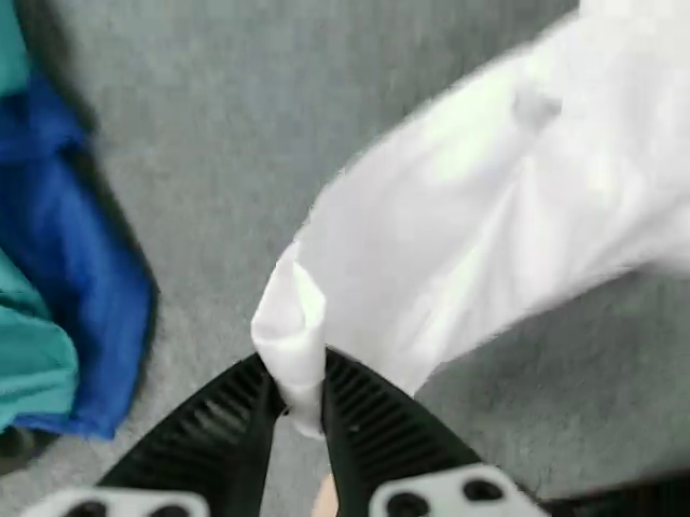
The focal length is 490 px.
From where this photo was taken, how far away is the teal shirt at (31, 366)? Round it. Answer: around 21 cm
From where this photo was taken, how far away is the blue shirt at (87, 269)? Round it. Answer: around 23 cm
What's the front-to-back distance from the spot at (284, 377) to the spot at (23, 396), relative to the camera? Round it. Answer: around 9 cm
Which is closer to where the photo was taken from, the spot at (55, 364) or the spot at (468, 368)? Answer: the spot at (55, 364)
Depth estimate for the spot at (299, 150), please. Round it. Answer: around 23 cm
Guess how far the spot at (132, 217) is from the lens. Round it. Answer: around 24 cm
